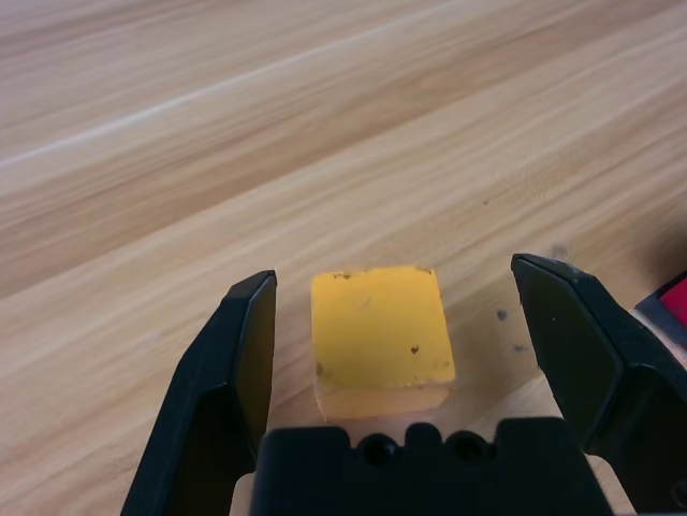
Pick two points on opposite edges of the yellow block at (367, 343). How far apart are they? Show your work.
Actual span ≈ 3.8 cm
Edge pixels: (314, 348), (449, 337)
Span in pixels = √((449 − 314)² + (348 − 337)²) = 135 px
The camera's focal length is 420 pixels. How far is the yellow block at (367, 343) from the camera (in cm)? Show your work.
Depth = focal length × actual span / span in pixels = 420 × 3.8 / 135 = 11.8 cm
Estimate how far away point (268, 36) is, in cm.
27.7
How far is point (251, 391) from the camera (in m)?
0.09
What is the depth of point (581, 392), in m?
0.09
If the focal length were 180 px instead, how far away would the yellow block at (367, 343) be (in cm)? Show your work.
Depth = focal length × actual span / span in pixels = 180 × 3.8 / 135 = 5.1 cm
